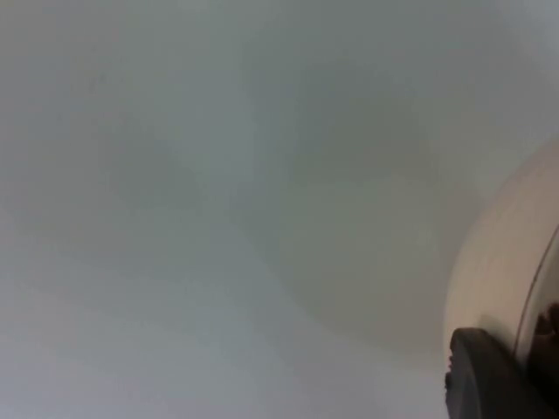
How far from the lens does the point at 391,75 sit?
0.653 ft

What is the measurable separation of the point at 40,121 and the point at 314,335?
0.123m

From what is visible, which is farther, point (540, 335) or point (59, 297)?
point (59, 297)

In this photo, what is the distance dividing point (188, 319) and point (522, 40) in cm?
16.5

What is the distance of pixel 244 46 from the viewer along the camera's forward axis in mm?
185

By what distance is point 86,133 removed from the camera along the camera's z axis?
0.180 m

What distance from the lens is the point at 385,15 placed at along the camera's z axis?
19.6 cm

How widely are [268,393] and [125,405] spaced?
0.052m

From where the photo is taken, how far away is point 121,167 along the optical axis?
0.184 m

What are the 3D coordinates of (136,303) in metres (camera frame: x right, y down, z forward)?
(-0.052, 0.030, 0.191)

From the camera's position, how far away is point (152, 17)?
0.176 m

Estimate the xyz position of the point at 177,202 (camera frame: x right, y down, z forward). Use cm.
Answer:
(-3.7, -0.6, 18.9)

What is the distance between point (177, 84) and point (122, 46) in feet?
0.068

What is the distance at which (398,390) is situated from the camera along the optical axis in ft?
0.708

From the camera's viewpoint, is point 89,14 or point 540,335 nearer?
point 540,335

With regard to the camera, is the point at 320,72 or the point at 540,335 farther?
the point at 320,72

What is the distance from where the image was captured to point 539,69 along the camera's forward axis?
21.0 centimetres

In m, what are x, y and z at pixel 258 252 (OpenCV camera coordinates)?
(-0.009, 0.012, 0.197)

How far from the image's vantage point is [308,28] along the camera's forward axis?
0.189 metres

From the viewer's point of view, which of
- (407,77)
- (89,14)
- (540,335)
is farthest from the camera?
(407,77)

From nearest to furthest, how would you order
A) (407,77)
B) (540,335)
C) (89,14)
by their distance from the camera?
(540,335), (89,14), (407,77)

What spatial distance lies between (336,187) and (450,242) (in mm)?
52

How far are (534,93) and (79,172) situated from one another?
6.78 inches
